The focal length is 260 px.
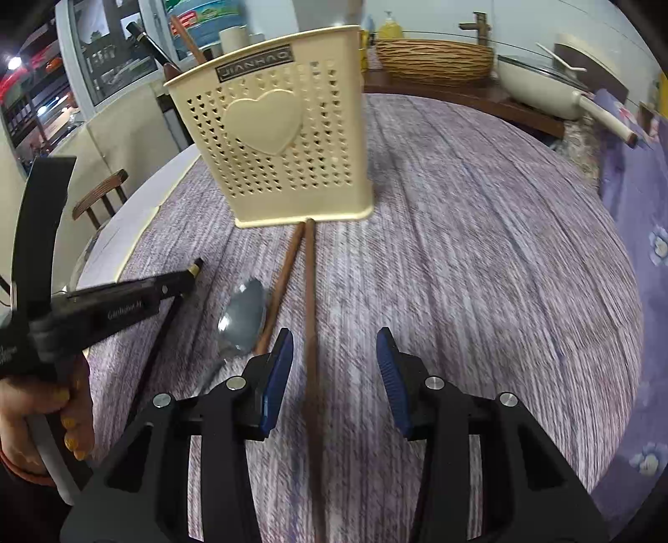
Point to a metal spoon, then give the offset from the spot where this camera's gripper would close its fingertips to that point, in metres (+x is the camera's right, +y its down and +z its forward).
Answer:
(243, 320), offset (-0.057, -0.005, 0.020)

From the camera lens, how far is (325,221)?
0.220 meters

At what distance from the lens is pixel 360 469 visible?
0.101 metres

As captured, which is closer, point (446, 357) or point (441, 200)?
point (446, 357)

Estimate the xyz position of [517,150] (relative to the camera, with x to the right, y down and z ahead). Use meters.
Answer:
(0.264, -0.172, 0.271)

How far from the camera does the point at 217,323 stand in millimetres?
171

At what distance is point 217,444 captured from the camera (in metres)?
0.048

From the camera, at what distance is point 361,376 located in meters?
0.135

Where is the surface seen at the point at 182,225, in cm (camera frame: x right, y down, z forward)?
(-18.0, -5.2, 26.2)

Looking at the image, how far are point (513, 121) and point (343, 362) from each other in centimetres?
67.2

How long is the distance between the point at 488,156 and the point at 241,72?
0.964ft

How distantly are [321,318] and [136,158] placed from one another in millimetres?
1022

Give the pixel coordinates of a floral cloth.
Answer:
[643, 251]

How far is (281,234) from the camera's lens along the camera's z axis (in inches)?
8.67

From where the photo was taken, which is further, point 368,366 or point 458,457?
point 368,366

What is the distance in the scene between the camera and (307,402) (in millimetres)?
130

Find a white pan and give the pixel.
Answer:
[543, 88]

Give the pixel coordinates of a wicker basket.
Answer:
(434, 57)

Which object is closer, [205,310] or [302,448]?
[302,448]

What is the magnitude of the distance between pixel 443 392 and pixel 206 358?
0.495 ft

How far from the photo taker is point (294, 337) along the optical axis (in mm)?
156
